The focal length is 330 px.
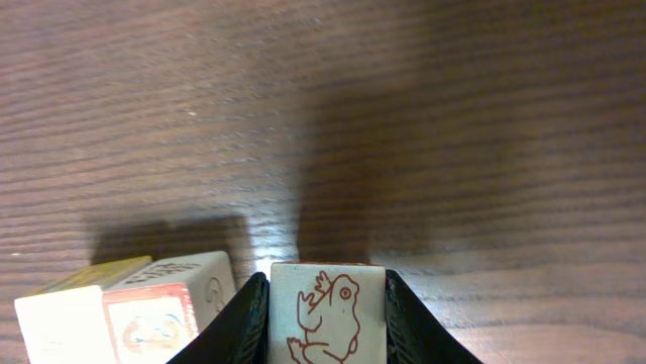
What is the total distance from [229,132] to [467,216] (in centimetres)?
8.9

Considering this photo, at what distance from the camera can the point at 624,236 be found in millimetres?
105

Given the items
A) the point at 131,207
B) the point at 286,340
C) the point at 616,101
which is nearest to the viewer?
the point at 286,340

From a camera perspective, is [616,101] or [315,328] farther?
[616,101]

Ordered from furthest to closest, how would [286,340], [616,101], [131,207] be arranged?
1. [131,207]
2. [616,101]
3. [286,340]

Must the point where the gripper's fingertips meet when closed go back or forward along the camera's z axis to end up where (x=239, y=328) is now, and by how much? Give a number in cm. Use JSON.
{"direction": "back", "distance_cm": 3.0}

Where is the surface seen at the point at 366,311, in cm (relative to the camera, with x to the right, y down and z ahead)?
(1.2, 3.3, 8.2)

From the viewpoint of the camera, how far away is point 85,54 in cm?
12.4

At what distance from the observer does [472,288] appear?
11.3 cm

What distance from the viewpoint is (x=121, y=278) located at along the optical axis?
0.357 ft

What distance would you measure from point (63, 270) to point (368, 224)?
126 mm

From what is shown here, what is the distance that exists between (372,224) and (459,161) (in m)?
0.036

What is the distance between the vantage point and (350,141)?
11.4 cm

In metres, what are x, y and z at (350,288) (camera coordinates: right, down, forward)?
(0.008, 0.028, 0.083)

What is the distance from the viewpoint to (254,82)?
0.116m

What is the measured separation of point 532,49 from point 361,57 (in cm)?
5.4

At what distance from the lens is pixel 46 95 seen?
0.418ft

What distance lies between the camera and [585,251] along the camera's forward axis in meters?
0.107

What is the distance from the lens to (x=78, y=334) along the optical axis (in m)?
0.100

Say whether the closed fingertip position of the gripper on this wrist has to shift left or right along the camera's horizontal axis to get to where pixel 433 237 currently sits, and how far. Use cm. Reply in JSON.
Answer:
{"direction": "right", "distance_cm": 4.0}

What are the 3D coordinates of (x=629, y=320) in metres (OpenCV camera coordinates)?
(0.102, 0.046, 0.108)

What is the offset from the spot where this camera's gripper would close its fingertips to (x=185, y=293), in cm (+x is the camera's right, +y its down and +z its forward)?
(-3.9, -0.2, 0.0)

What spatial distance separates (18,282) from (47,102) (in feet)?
0.252

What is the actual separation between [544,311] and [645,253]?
3.6cm

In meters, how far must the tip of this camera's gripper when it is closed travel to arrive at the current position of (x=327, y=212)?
0.033

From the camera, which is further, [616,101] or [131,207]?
[131,207]
